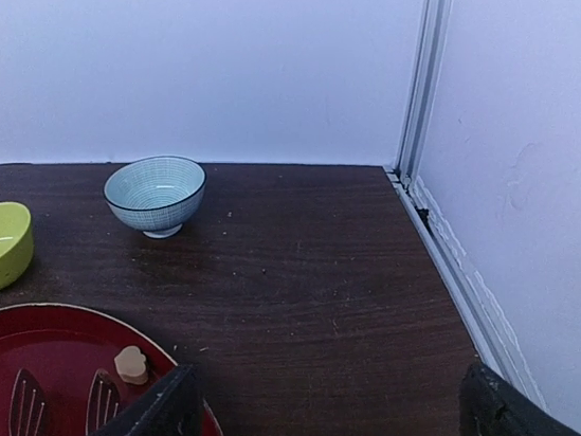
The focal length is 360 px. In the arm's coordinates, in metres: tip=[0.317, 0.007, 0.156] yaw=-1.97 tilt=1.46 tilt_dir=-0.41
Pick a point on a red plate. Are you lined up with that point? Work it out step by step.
Red plate: at (60, 342)
Where the gripper would land, going straight down: below the image
Offset right in the image: about -0.210 m
Offset up in the image: about 0.080 m
Image right, in the arm's axes = (cos(yaw), sin(yaw)) = (cos(-1.97), sin(-1.97)) = (-0.389, -0.921)
Image up, in the arm's axes = (-sin(yaw), cos(yaw)) = (0.921, -0.389)
Move = offset right * image right + offset up * image up = -0.210 * (-0.389, -0.921) + 0.080 * (0.921, -0.389) = (0.155, 0.162) m
New position = tip + move = (0.317, 0.007) + (0.155, 0.162) = (0.472, 0.169) m
Length of the move = sqrt(0.155^2 + 0.162^2) = 0.224 m
Lined up (within 0.02 m)? 0.224 >= 0.02, so no
